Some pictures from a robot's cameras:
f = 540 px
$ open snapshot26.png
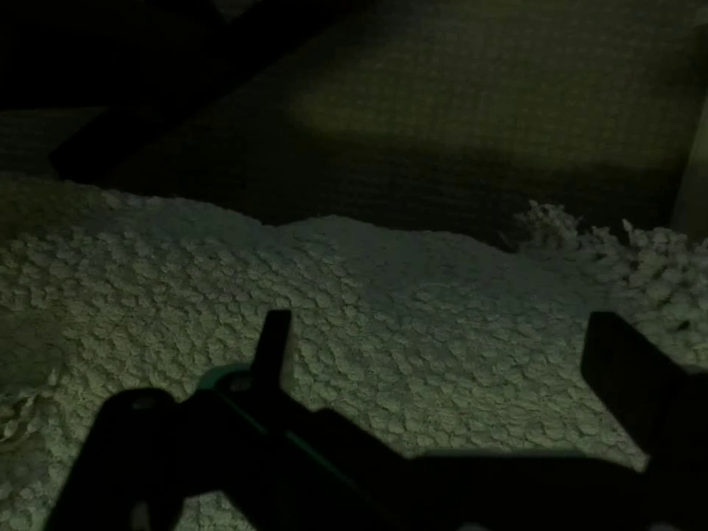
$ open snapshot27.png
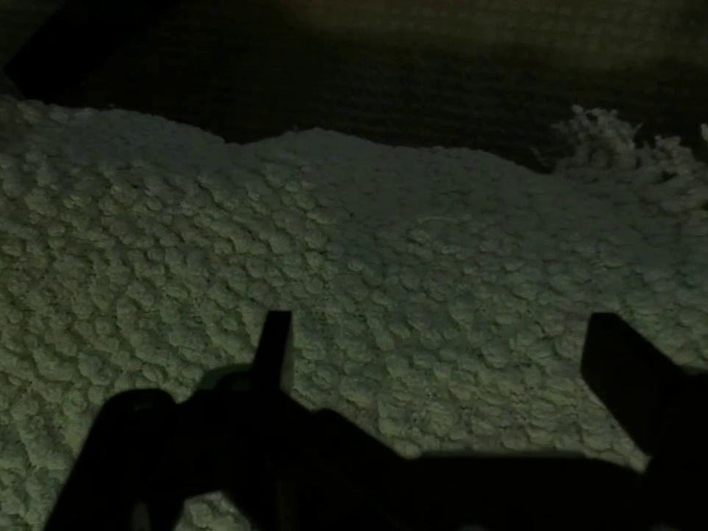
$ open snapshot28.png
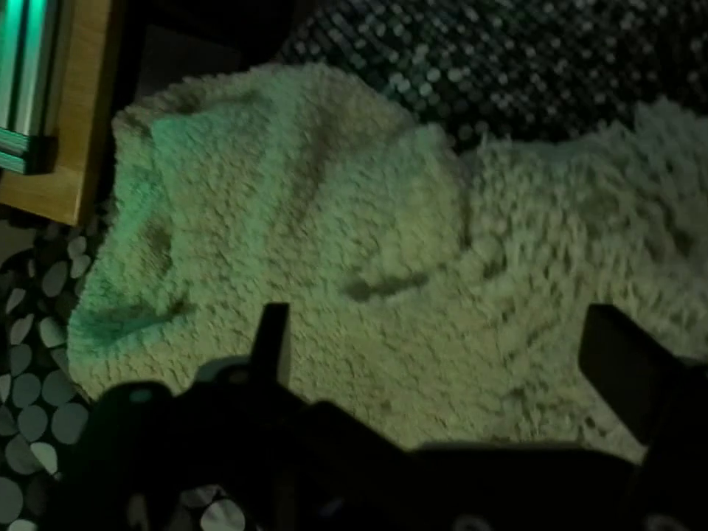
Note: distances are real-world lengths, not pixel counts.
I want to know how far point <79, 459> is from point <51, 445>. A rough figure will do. Approximately 60 cm
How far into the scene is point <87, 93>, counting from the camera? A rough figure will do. Approximately 56 cm
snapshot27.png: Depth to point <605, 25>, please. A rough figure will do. Approximately 67 cm
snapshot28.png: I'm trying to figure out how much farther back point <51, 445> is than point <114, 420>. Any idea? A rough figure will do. Approximately 49 cm
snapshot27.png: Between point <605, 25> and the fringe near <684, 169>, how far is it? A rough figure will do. Approximately 40 cm
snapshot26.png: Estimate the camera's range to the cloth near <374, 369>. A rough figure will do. Approximately 35 cm
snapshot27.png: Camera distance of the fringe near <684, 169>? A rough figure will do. Approximately 36 cm
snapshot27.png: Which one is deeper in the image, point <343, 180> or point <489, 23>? Point <489, 23>
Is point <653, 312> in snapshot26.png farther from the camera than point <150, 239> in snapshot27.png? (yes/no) Yes
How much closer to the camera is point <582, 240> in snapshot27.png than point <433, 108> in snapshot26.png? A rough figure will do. 55 cm
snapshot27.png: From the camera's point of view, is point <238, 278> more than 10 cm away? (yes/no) Yes
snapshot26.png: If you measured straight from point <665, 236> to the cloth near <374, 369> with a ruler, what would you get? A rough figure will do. Approximately 27 cm
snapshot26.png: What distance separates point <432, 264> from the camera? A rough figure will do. Approximately 47 cm
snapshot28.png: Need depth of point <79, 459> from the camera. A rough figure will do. Approximately 9 cm
